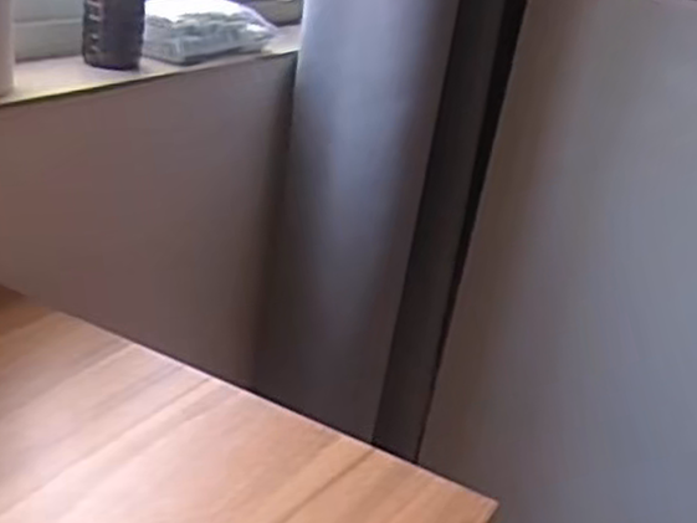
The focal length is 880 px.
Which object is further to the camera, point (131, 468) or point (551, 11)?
point (551, 11)

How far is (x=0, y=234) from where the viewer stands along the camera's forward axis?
0.803 m

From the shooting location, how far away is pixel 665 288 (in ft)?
3.925

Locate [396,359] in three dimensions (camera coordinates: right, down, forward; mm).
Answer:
(67, 146, 1300)

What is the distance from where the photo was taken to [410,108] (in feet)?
3.409

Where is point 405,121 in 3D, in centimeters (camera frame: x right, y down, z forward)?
(6.1, -15.8, 104.5)

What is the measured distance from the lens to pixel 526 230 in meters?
1.256

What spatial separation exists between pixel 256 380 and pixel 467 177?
0.404 m

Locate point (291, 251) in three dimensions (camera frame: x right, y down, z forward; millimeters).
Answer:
(-77, -11, 1138)

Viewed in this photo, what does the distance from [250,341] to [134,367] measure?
1.505 feet

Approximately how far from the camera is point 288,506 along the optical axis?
551 mm

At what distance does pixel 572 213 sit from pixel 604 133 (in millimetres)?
110

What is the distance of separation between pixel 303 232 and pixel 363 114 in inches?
6.63

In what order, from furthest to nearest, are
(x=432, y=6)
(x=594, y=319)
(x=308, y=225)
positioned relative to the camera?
(x=594, y=319), (x=308, y=225), (x=432, y=6)

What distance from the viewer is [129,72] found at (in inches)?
35.84

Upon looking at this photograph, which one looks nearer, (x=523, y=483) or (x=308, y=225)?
(x=308, y=225)

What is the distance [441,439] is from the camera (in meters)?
1.331

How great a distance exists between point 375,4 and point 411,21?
1.82 inches

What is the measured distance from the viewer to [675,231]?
3.853 feet

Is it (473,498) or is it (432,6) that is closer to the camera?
(473,498)

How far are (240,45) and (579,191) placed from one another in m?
0.486

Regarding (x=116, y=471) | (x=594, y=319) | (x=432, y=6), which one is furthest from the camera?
(x=594, y=319)

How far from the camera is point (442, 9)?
1.005 m
